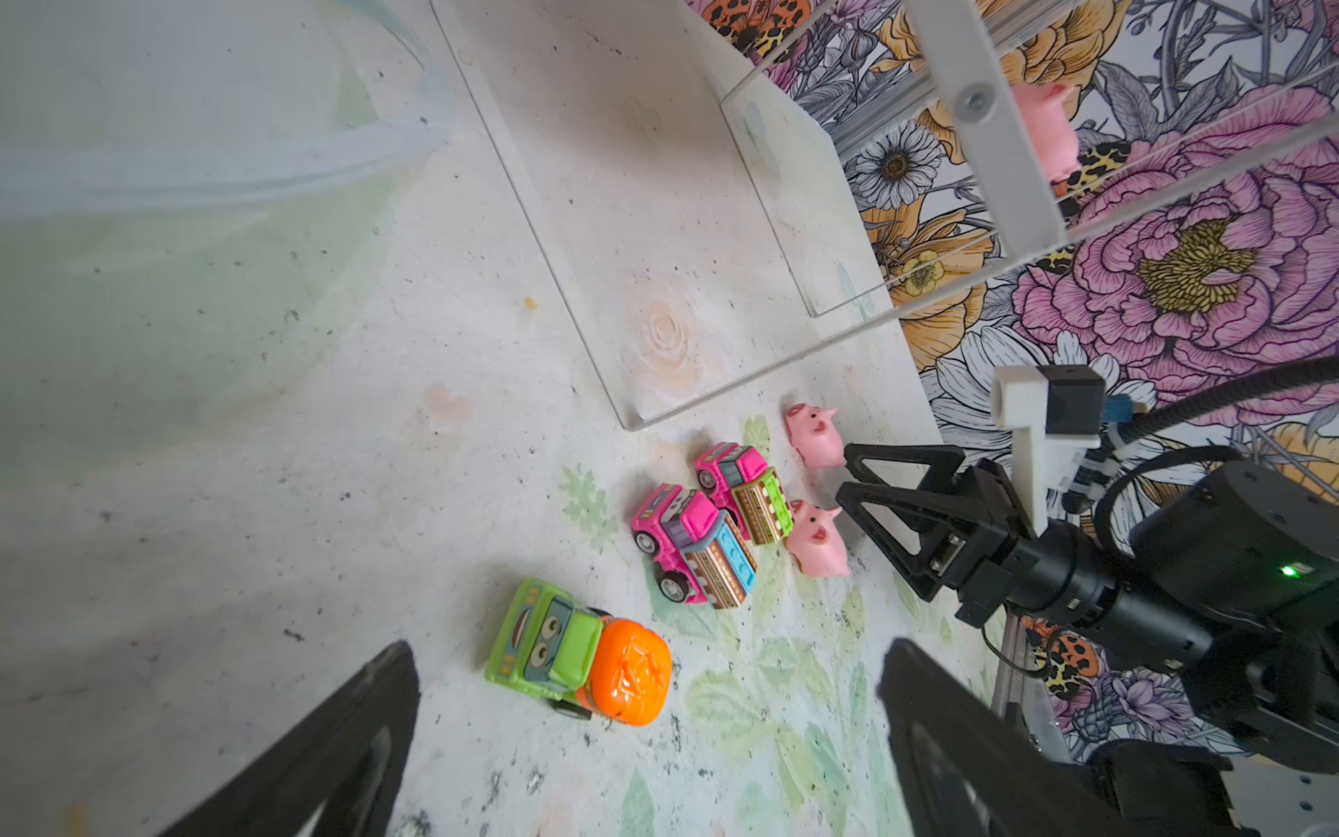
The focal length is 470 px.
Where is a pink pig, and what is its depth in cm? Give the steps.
Pixel: (816, 545)
Edges: (785, 543), (840, 535)
Size in pixels = sqrt((840 - 785)**2 + (543 - 535)**2) = 56 px
Actual size ~ 3.2 cm
Depth = focal length * actual size / size in pixels = 470 * 3.2 / 56 = 26.9 cm
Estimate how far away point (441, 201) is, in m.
0.18
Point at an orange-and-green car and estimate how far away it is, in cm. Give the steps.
Pixel: (569, 655)
Edges: (503, 624), (666, 697)
Size in pixels = sqrt((666 - 503)**2 + (697 - 624)**2) = 179 px
Actual size ~ 5.5 cm
Depth = focal length * actual size / size in pixels = 470 * 5.5 / 179 = 14.4 cm
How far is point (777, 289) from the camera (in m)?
0.40
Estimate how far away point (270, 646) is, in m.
0.11
